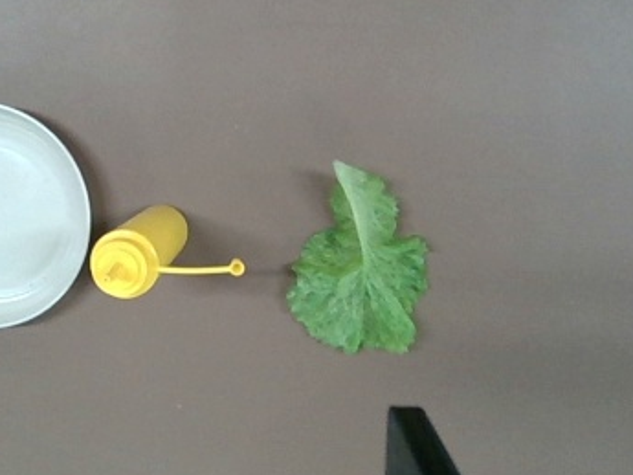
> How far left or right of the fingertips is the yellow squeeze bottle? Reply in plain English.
Around 5.6 centimeters to the left.
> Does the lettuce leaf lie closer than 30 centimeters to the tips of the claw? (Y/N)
N
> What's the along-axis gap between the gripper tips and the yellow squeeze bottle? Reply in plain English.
30.8 centimeters from the fingertips.
